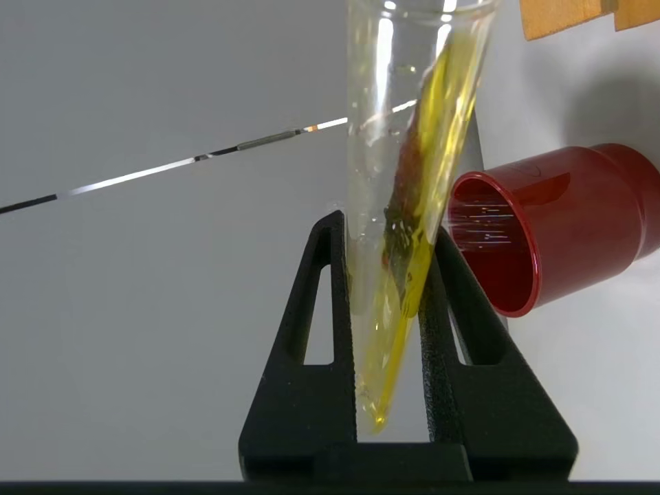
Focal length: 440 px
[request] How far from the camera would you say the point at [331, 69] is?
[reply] about 34.7 cm
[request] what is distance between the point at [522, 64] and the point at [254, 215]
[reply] about 22.5 cm
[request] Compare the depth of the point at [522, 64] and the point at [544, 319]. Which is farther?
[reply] the point at [544, 319]
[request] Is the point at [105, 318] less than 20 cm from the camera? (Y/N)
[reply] N
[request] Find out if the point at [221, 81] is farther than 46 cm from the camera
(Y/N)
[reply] N
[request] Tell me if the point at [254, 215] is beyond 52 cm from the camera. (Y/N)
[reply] N
